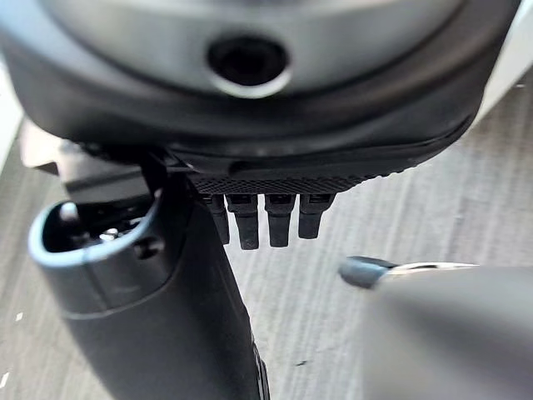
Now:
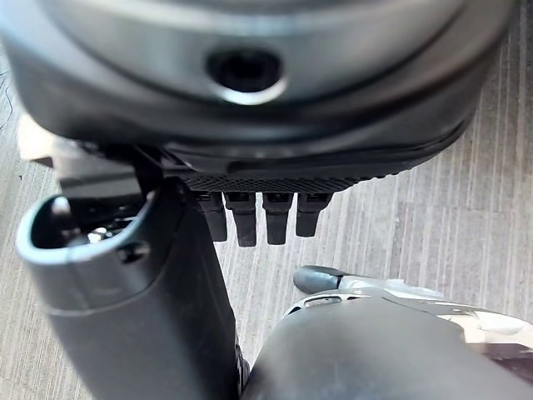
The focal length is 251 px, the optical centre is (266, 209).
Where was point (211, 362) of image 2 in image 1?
on the gripper
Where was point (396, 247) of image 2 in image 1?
[454, 245]
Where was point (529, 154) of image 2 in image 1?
out of view
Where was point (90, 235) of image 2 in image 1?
moved
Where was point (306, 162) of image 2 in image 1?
on the gripper
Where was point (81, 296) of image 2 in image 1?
moved
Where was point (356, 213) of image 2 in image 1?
[413, 206]
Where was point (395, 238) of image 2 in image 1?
[453, 235]
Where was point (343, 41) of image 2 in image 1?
moved
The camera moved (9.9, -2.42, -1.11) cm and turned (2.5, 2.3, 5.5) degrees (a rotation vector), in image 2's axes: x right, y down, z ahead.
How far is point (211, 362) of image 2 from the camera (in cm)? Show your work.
Same point in image 1: it moves with the camera, so can't triangulate
Estimated depth ≈ 7.4 cm
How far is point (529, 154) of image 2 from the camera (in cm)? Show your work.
Same point in image 1: out of view, so can't triangulate
Estimated depth ≈ 53.6 cm
